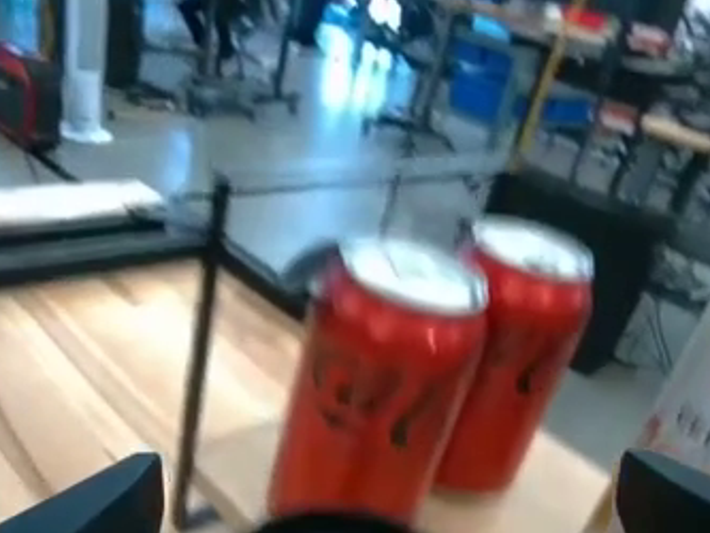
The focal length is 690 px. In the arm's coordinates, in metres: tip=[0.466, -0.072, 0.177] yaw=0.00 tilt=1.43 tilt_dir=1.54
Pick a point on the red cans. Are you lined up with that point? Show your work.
Red cans: pixel (436, 376)
Where the gripper would land if lowered vertically: below the picture
Error right in the picture ≈ 0.033 m
Error up in the picture ≈ 0.120 m
Picture right, in the arm's axes = (cos(yaw), sin(yaw)) = (cos(0.00), sin(0.00)) = (1.000, 0.000)
Picture up, in the arm's axes = (-sin(yaw), cos(yaw)) = (0.000, 1.000)
Move = error right * picture right + error up * picture up = 0.033 * (1.000, 0.000) + 0.120 * (0.000, 1.000) = (0.033, 0.120) m
Target = tip + move = (0.466, -0.072) + (0.033, 0.120) = (0.499, 0.048) m
Length of the move = sqrt(0.033^2 + 0.120^2) = 0.124 m
Lined up (within 0.02 m)? 0.124 >= 0.02, so no
